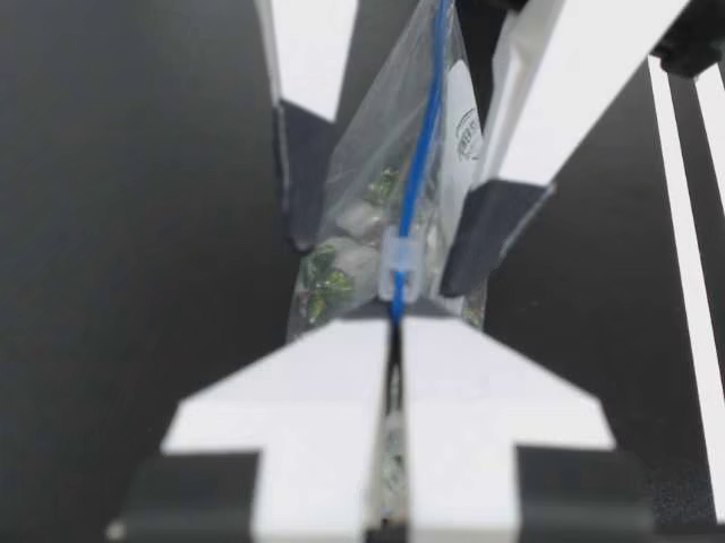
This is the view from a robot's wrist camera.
Please report the distance between the lens and the surface at (x=11, y=220). (Unit: mm)
Answer: 335mm
closest to cam between the surface at (x=53, y=78) and the surface at (x=569, y=371)?
Answer: The surface at (x=569, y=371)
What's the depth to the surface at (x=71, y=224)? (Unit: mm)
Answer: 336mm
Is the surface at (x=107, y=508) in front of the surface at (x=704, y=359), as seen from the camera?
Answer: Yes
What distance separates the surface at (x=257, y=205) from the camera? (Unit: mm)
Answer: 353mm
Find the distance between the surface at (x=704, y=359) and the surface at (x=53, y=78). (Unit: mm)
Answer: 367mm
